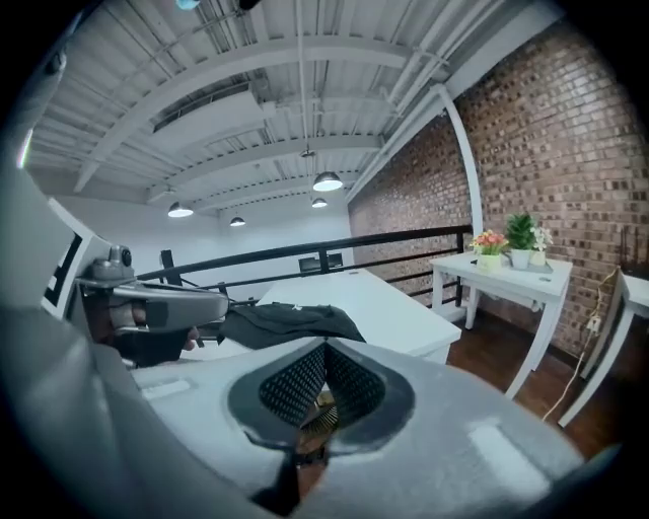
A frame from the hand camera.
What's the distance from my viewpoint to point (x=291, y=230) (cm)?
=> 543.6 cm
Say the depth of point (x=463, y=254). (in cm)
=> 99.1 cm
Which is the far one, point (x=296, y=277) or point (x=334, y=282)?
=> point (x=296, y=277)
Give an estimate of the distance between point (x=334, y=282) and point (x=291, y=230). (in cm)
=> 494.3 cm
